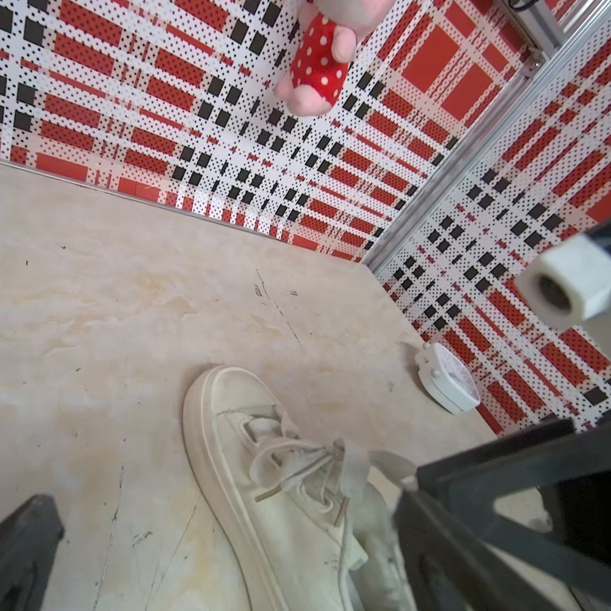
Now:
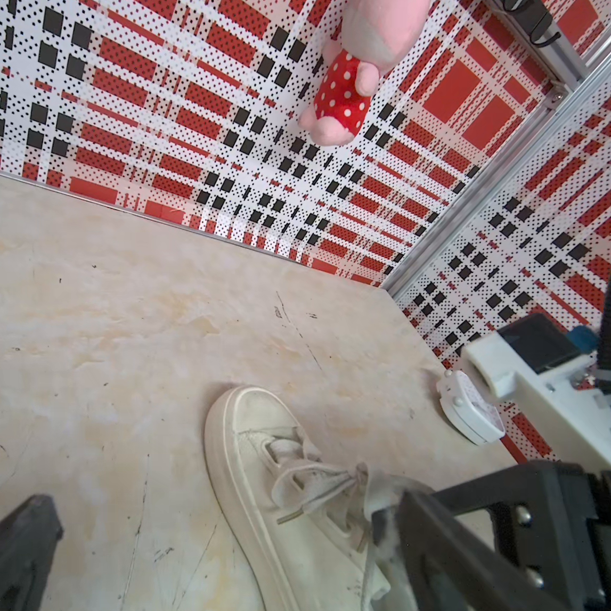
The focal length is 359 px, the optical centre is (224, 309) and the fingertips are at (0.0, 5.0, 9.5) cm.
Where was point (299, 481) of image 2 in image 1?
[277, 459]
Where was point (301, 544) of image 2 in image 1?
[278, 520]
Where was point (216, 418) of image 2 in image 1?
[194, 400]
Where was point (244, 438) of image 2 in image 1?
[222, 418]
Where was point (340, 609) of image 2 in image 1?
[317, 583]
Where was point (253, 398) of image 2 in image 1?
[231, 378]
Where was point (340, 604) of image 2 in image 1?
[318, 578]
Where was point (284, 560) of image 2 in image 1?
[262, 537]
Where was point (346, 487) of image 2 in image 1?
[323, 463]
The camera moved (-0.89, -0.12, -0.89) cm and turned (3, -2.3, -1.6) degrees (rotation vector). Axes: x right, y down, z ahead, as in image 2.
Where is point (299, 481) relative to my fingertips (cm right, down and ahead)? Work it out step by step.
Match in image 1: (277, 459)
Lens distortion: small
With the camera's turn undone = (277, 459) rotated by (-3, 2.3, 1.6) degrees = (289, 484)
Parallax in x = 289 - 299 = -10 px
Pixels from centre = 289 - 224 = 65 px
Depth = (focal length * move right - pixels from centre * move ahead) / parallax = (359 * (-0.89) - 65 * (-0.89)) / (-10) = (-319.51 - (-57.85)) / (-10) = -261.66 / (-10) = 26.2 cm
Right of the camera: about 5.5 cm
Down from the camera: about 11.8 cm
Offset = (right, down, depth) - fingertips = (5.5, 11.8, 26.2) - (0.0, 5.0, 9.5) = (5.5, 6.8, 16.7) cm
If I closed now, would that point be between the fingertips? no
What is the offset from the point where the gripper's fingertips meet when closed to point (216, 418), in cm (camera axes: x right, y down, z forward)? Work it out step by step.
Match in image 1: (194, 400)
Lens distortion: small, but non-square pixels can throw off triangulation
Estimated depth: about 32.0 cm
Right of the camera: about -0.8 cm
Down from the camera: about 9.1 cm
Offset = (right, down, depth) - fingertips = (-0.8, 9.1, 32.0) - (0.0, 5.0, 9.5) = (-0.8, 4.1, 22.5) cm
If I closed now, would that point be between the fingertips? no
